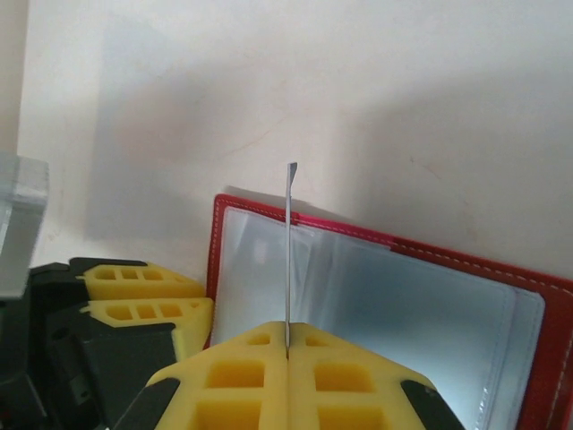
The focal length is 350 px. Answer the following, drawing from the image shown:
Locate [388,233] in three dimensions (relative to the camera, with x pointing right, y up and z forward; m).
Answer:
(0.039, -0.007, 0.134)

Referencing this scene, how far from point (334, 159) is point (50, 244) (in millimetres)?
370

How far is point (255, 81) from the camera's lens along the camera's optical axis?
0.183 m

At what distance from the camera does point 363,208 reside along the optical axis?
5.55 inches

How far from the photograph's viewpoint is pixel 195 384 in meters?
0.062

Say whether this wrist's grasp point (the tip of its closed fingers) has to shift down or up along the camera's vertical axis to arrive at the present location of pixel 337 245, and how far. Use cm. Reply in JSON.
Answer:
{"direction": "up", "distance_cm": 2.1}

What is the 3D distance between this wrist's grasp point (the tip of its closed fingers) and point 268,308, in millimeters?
75

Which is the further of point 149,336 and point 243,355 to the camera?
point 149,336

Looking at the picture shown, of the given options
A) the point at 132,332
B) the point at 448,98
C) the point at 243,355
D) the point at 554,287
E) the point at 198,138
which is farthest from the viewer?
the point at 198,138

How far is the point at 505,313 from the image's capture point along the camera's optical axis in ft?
0.350

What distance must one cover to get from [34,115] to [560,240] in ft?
1.776

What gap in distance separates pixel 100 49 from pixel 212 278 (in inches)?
10.01

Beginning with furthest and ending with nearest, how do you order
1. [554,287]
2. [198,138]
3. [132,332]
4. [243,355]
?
[198,138]
[132,332]
[554,287]
[243,355]

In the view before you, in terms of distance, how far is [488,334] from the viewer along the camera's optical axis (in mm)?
110

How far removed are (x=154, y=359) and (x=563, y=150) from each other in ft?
0.540

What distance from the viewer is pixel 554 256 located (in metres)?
0.101

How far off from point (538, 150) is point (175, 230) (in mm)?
193

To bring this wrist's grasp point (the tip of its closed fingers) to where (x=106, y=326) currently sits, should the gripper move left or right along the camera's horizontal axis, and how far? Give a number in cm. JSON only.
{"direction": "left", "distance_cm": 7.4}

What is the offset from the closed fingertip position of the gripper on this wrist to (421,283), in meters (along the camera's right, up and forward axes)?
(0.047, 0.010, 0.030)

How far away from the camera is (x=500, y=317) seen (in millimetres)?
107

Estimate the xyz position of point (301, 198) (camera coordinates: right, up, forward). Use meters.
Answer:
(0.008, 0.008, 0.161)

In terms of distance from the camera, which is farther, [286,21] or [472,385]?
[286,21]

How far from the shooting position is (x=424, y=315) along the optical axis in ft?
0.401

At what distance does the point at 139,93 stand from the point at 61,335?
0.625ft

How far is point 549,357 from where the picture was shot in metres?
0.100

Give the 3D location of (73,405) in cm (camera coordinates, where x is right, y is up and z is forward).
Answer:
(-8.4, -7.6, 13.9)

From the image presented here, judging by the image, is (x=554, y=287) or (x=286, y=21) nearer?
(x=554, y=287)
